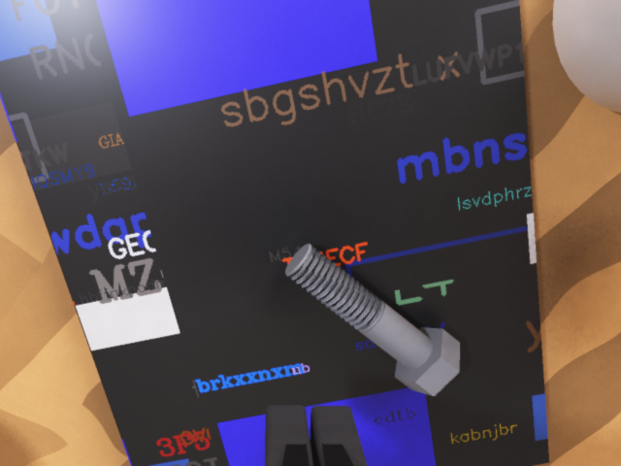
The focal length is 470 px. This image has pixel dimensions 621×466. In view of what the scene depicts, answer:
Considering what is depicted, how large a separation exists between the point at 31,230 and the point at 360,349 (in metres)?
0.119

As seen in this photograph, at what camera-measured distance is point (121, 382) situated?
6.14 inches

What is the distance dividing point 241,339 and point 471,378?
0.260 feet

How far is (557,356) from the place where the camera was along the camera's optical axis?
184mm

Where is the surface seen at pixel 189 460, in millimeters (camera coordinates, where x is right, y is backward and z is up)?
(-43, -166, -82)

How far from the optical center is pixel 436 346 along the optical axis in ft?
0.479

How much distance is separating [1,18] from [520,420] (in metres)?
0.207

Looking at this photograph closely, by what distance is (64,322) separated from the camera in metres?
0.164

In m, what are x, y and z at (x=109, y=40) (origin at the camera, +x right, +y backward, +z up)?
(-0.056, -0.127, 0.054)

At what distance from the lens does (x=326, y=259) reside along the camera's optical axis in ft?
0.462

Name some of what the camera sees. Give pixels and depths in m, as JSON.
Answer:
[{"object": "book", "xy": [263, 168], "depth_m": 0.140}, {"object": "bolt", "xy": [379, 323], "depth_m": 0.141}]

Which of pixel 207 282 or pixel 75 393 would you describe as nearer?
pixel 207 282

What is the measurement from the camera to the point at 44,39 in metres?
0.125

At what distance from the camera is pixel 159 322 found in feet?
0.496

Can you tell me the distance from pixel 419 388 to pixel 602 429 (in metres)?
0.098

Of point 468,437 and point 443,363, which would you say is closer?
point 443,363

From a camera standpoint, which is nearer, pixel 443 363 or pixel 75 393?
pixel 443 363

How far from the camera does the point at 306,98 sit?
136 millimetres
